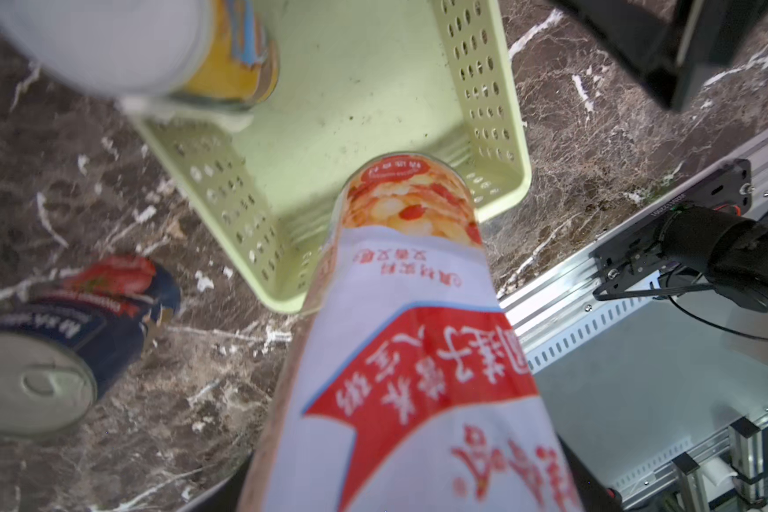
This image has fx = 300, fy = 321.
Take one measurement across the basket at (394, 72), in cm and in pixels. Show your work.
Real span ≈ 20.9 cm
Opposite edges: (184, 190), (503, 36)
Span in pixels = sqrt((503 - 184)^2 + (190 - 36)^2) = 354 px
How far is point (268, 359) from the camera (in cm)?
32.0
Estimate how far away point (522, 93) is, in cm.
27.3
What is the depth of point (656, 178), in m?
0.335
